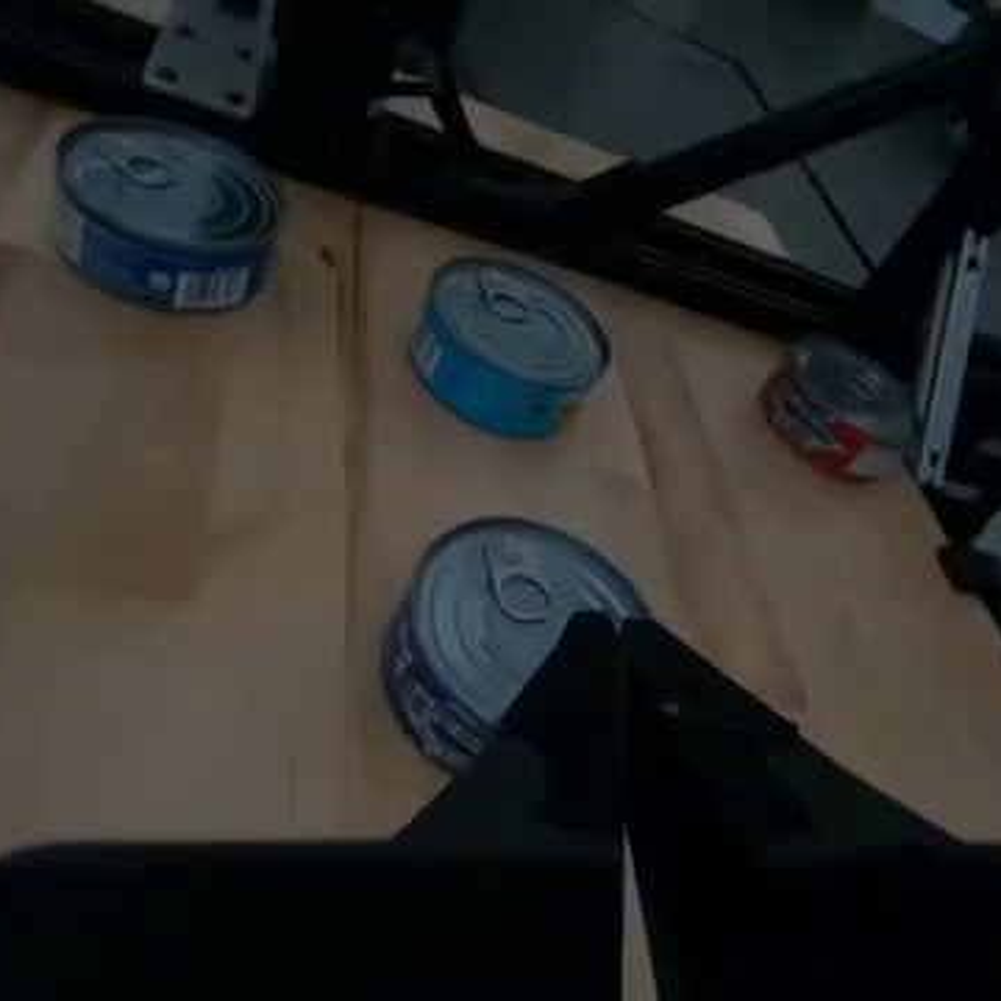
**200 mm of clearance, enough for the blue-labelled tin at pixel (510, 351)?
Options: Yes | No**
Yes

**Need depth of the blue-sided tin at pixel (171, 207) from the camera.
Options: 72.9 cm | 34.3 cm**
34.3 cm

